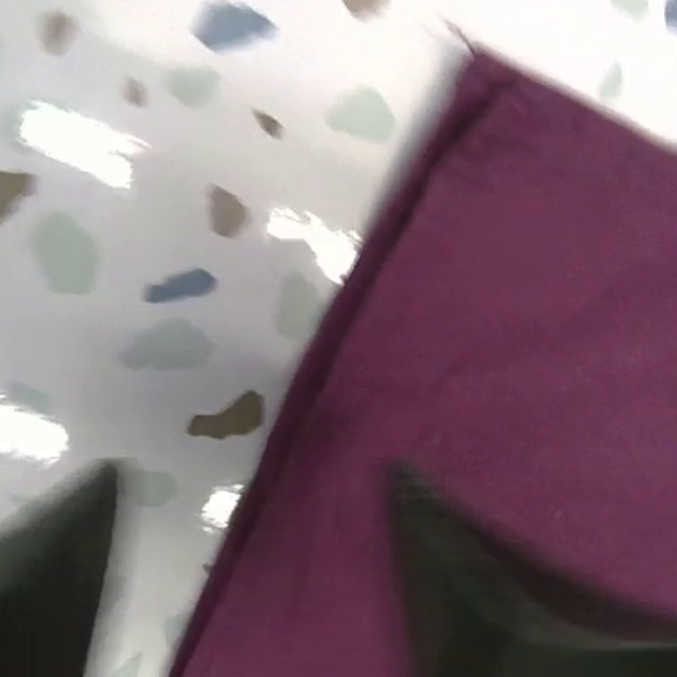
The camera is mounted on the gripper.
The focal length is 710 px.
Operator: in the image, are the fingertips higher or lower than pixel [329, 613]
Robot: Higher
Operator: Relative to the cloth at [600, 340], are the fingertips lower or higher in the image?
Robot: Lower
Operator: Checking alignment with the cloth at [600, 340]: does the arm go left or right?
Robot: Right
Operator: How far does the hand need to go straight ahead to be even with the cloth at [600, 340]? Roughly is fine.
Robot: 0.04m
